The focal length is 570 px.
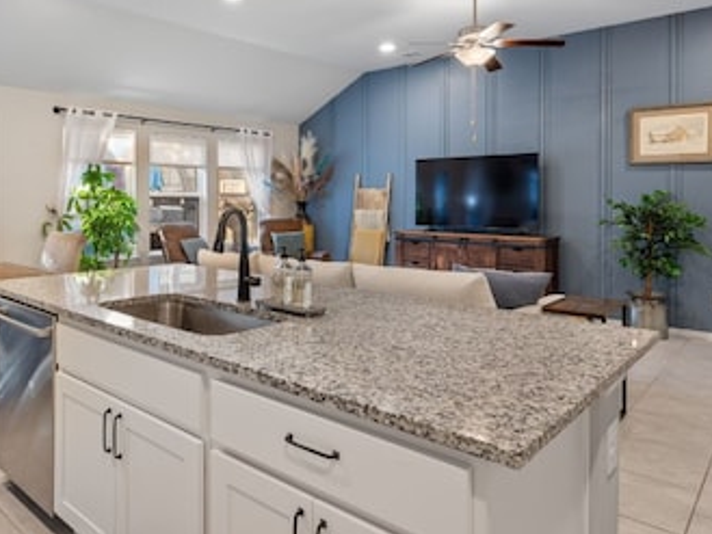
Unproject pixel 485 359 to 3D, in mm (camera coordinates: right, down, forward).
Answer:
(299, 216, 1478)

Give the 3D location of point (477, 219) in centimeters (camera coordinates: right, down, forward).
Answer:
(129, -56, 658)

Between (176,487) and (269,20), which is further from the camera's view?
(269,20)

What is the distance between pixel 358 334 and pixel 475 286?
53.6 inches

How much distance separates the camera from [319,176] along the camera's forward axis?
808 centimetres

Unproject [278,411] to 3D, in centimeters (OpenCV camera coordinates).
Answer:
(-18, 32, 129)

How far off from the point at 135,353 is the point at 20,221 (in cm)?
451

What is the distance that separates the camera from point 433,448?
3.56 feet

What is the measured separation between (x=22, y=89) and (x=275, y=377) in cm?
532

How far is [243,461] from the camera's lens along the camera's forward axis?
4.53 feet

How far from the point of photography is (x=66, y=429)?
2008 mm

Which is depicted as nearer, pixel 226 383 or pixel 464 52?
pixel 226 383

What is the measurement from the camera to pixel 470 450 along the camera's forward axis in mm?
994

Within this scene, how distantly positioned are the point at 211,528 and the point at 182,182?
6086mm

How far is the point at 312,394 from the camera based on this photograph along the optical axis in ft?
3.91

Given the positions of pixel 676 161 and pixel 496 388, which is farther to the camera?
pixel 676 161

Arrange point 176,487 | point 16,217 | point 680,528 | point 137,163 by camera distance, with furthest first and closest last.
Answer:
point 137,163 → point 16,217 → point 680,528 → point 176,487

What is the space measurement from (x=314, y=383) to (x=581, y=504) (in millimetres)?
695

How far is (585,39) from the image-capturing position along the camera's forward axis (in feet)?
19.5

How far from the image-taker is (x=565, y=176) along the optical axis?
244 inches

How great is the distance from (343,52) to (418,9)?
161 cm

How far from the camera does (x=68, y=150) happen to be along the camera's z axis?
545cm

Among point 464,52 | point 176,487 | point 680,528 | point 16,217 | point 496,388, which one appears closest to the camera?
point 496,388
